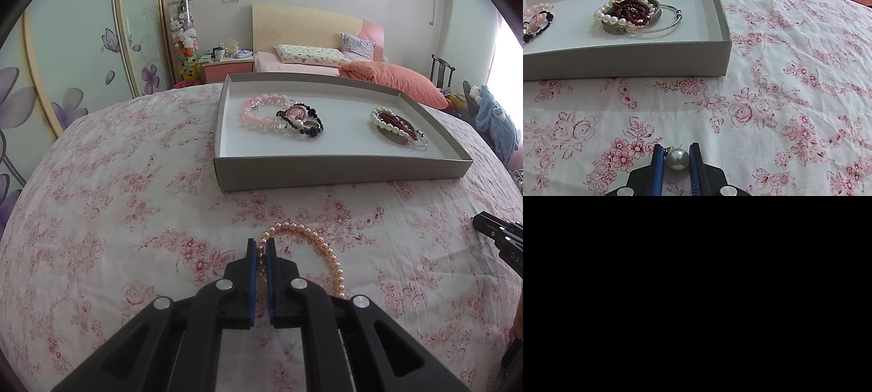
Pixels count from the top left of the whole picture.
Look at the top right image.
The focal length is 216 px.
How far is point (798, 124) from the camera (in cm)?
13.8
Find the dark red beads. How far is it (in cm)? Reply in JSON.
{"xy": [632, 9], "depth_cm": 21.9}
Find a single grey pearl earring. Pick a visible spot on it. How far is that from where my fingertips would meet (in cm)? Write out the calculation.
Where the fingertips would meet: at (678, 156), depth ≈ 12.9 cm
Single grey pearl earring: at (677, 159), depth ≈ 11.8 cm
Forward = object depth - fingertip depth = 11.8 - 12.9 = -1.1 cm
Right of the fingertips ≈ -0.1 cm
Down from the fingertips ≈ -0.2 cm
Total distance = √(forward² + right² + down²) = √((-1.1)² + (-0.1)² + (-0.2)²) = 1.1 cm
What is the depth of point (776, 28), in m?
0.219
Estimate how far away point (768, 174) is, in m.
0.117
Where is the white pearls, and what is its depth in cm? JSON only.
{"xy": [614, 12], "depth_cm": 22.0}
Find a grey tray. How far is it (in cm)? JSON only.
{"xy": [593, 65], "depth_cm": 15.8}
